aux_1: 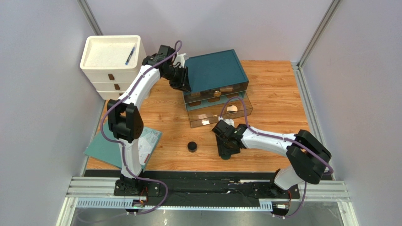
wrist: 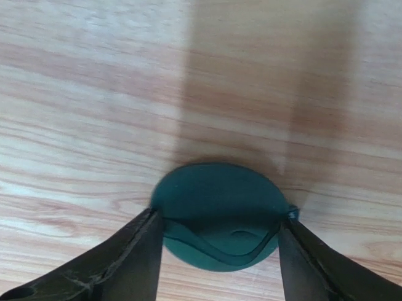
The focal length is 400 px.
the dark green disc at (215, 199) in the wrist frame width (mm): 51
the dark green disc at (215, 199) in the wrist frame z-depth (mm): 142
